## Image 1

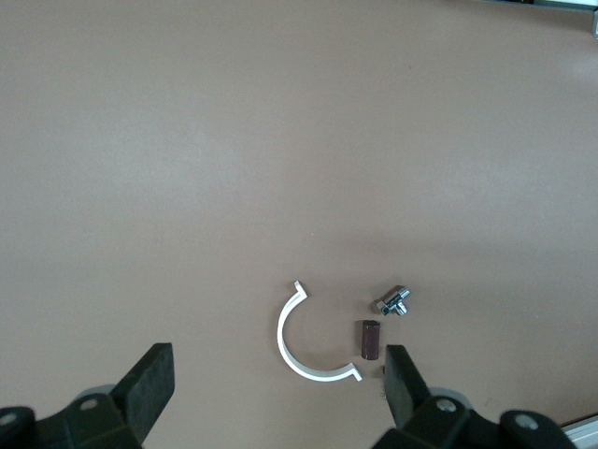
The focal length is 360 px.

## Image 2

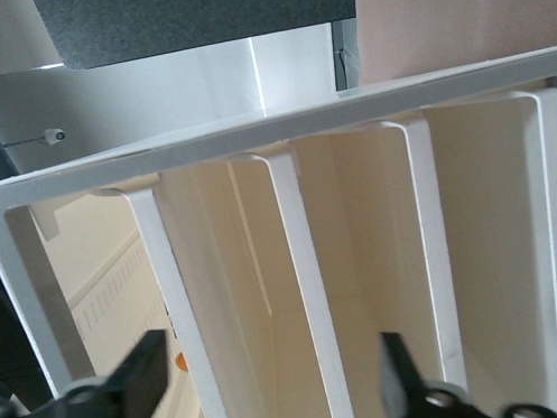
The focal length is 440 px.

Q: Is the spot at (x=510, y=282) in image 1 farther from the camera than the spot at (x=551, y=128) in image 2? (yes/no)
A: yes
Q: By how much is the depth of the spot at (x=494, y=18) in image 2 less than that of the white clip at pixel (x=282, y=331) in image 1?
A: 34.5 centimeters
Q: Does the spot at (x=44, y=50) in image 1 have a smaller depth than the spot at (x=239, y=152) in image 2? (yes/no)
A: no
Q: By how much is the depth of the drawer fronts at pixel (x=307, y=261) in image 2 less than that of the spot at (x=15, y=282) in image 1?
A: 37.9 centimeters
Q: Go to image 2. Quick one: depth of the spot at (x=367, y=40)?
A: approximately 58.0 centimeters
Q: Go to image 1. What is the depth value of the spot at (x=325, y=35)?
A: approximately 58.3 centimeters
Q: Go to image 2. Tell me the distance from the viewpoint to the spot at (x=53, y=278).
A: approximately 22.3 centimeters
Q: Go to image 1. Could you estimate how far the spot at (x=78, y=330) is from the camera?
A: approximately 60.9 centimeters
